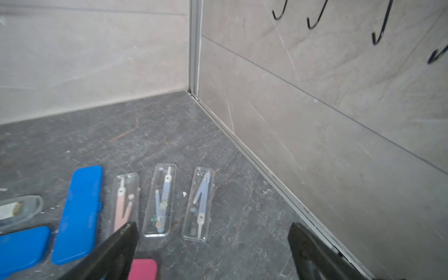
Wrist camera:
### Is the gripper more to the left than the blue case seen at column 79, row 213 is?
No

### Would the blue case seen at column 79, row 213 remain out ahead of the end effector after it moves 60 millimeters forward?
Yes

